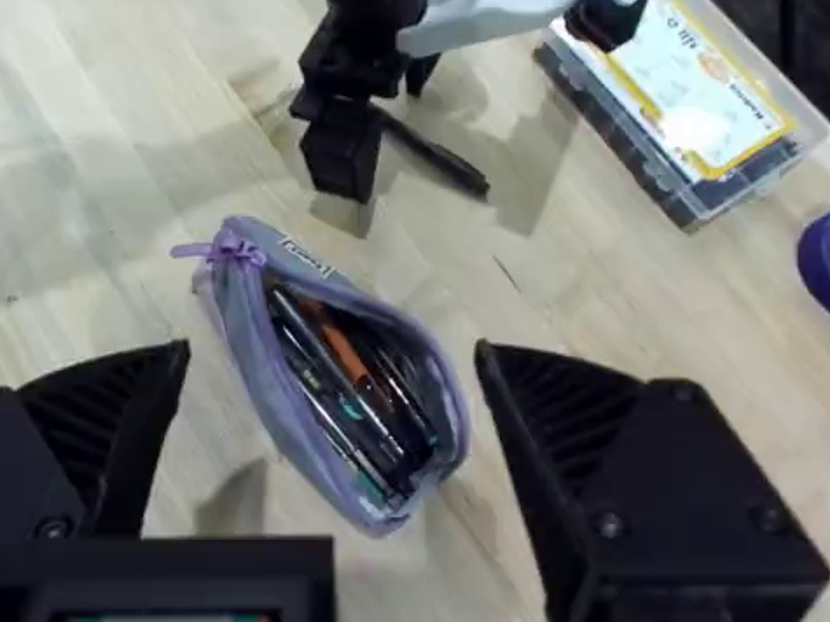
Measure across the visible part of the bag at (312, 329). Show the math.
Real size ≈ 20.9 cm
Opposite edges: (236, 215), (420, 491)
Size in the image = √((420 − 236)² + (491 − 215)²) = 332 px
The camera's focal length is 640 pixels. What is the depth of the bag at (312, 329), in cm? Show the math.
Depth = focal length × real size ÷ size in the image = 640 × 20.9 ÷ 332 = 40.3 cm
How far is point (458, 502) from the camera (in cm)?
42.5
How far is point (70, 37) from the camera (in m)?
0.518
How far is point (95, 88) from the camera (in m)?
0.505
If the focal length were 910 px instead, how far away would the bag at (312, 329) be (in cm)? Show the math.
Depth = focal length × real size ÷ size in the image = 910 × 20.9 ÷ 332 = 57.3 cm
